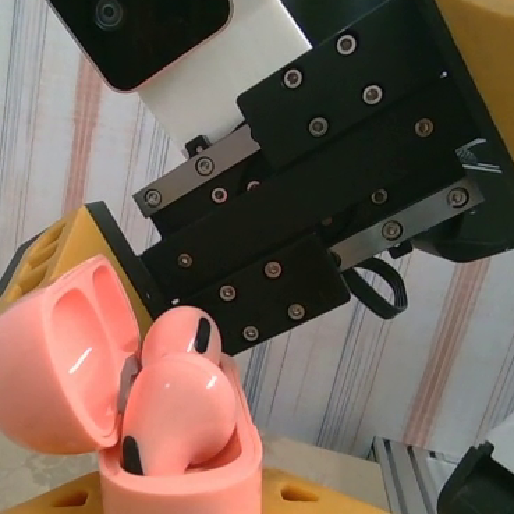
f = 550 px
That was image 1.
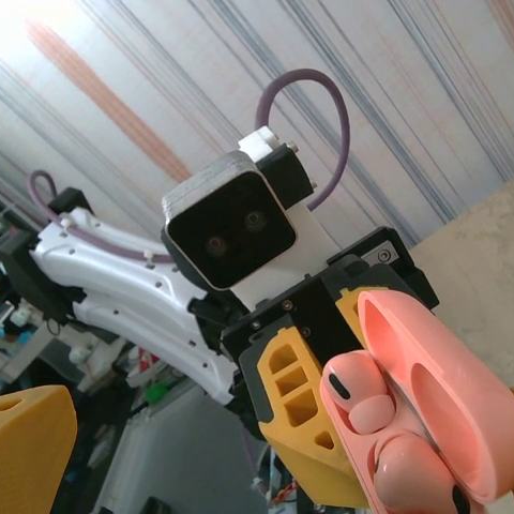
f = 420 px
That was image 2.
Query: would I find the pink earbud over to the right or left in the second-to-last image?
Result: left
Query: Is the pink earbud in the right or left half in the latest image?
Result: right
